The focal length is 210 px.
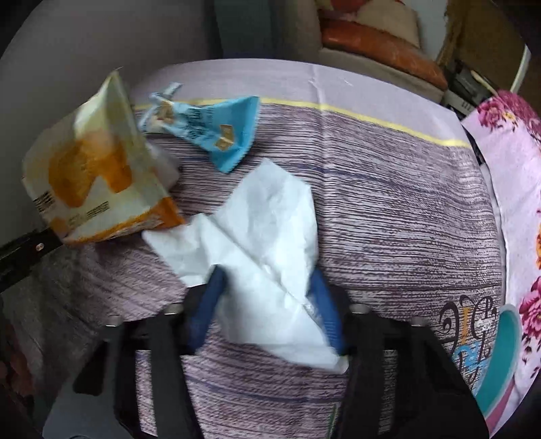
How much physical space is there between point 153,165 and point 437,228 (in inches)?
8.55

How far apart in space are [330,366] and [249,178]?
134mm

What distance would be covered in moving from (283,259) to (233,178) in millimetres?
72

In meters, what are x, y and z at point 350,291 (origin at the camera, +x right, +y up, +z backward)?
(0.052, -0.046, -0.117)

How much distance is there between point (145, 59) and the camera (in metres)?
0.337

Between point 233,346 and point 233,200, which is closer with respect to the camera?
point 233,346

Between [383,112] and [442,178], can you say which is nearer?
[442,178]

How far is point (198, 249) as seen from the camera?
0.413 ft

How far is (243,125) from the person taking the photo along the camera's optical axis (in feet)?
0.502

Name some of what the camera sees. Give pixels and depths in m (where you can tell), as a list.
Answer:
- floral cloth [507,189]
- yellow snack wrapper [98,176]: 0.098 m

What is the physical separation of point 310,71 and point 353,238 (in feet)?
0.798

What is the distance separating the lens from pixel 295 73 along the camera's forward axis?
231 mm

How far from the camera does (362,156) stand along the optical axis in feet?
0.533

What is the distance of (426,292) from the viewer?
112 mm

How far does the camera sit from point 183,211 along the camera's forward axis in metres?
0.144

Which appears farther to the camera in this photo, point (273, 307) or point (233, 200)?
point (233, 200)

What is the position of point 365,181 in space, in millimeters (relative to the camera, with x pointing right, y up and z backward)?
(78, 29, -151)

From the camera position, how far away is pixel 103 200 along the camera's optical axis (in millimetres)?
105
